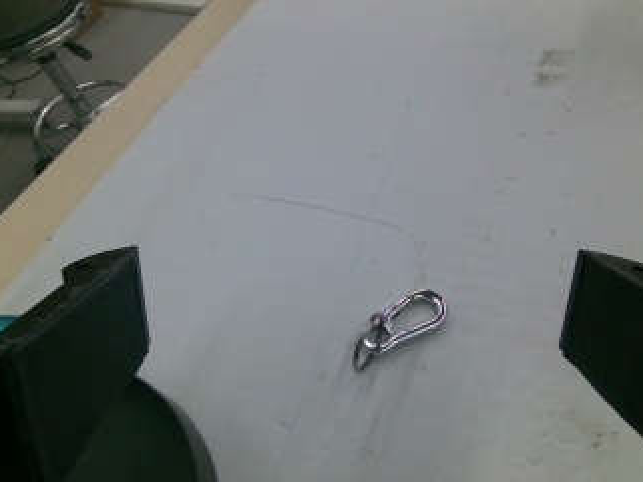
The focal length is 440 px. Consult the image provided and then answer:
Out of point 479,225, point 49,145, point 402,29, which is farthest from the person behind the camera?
point 49,145

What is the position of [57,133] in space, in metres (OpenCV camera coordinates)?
(-0.853, -0.347, 1.376)

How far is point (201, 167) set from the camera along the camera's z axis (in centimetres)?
31.5

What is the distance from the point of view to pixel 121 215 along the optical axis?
29.7cm

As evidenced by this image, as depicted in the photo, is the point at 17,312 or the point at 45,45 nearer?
the point at 17,312

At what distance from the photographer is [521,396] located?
0.655ft

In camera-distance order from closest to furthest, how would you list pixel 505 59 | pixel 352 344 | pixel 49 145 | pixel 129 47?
pixel 352 344
pixel 505 59
pixel 49 145
pixel 129 47

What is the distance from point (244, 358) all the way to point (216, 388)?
20mm

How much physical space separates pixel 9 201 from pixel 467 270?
4.852 ft

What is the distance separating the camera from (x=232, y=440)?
202mm

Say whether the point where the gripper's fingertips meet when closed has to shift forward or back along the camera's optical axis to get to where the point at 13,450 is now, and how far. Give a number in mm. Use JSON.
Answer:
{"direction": "back", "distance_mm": 58}

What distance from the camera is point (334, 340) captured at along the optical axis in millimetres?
226

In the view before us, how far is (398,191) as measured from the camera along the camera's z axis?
28.1cm

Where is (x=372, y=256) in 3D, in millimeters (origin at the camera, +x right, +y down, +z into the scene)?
(29, 9, 254)

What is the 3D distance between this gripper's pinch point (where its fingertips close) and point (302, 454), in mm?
121

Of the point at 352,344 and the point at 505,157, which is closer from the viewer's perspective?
the point at 352,344

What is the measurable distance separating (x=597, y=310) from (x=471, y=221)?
0.19 m

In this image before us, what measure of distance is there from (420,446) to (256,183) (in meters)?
0.19

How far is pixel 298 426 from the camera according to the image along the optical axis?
0.663 ft

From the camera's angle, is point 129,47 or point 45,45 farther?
point 129,47

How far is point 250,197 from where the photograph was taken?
293 millimetres

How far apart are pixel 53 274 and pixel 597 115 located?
14.85 inches

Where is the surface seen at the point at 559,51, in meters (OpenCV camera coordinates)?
(0.189, -0.151, 0.349)

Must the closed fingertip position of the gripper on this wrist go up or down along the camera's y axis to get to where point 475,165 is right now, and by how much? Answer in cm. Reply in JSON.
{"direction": "up", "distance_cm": 5.6}

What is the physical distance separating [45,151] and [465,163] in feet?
4.58

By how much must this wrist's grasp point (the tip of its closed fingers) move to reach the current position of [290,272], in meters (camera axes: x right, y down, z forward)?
(-0.025, 0.011, 0.140)

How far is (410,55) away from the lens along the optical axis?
368 mm
